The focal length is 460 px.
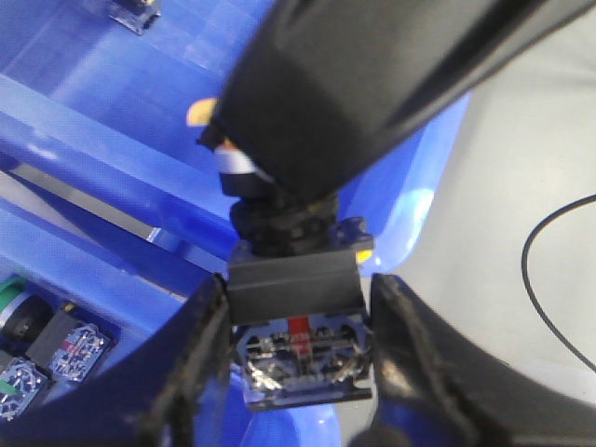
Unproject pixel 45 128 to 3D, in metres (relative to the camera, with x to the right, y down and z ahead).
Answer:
(-0.097, -0.029, 0.178)

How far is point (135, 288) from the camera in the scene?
167mm

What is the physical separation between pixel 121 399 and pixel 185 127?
313mm

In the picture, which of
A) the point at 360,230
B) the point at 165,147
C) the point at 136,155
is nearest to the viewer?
the point at 360,230

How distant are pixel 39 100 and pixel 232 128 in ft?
0.394

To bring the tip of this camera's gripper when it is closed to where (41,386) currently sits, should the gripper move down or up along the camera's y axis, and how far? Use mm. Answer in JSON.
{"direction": "down", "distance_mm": 69}

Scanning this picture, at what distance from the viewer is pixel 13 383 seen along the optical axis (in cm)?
25.4

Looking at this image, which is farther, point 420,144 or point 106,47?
point 106,47

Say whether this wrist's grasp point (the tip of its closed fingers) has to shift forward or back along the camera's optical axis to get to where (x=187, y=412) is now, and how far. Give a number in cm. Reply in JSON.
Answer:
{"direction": "back", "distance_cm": 4.6}

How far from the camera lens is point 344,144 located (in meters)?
0.093

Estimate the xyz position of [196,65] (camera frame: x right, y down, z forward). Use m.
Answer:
(-0.083, -0.114, 0.378)

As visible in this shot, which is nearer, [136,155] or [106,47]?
[136,155]

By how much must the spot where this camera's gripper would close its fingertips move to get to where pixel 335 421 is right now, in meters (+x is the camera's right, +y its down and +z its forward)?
(0.014, 0.046, 0.053)

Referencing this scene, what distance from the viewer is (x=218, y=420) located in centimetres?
9.7

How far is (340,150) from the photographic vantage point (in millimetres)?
94

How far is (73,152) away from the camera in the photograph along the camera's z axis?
181mm

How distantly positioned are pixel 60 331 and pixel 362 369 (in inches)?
8.57

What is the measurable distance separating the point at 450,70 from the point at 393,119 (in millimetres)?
13

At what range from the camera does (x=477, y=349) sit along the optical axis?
3.10 inches

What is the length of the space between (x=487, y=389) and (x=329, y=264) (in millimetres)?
51

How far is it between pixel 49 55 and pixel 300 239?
0.341 metres

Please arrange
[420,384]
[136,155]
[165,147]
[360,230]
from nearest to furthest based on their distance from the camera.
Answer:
[420,384]
[360,230]
[136,155]
[165,147]

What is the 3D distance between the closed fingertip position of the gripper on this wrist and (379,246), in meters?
0.087

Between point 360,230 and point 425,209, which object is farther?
point 425,209

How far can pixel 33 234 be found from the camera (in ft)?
0.547

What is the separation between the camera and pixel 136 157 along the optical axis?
0.181 metres

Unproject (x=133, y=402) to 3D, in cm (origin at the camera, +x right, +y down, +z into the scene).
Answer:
(-2.2, 2.6, 6.2)
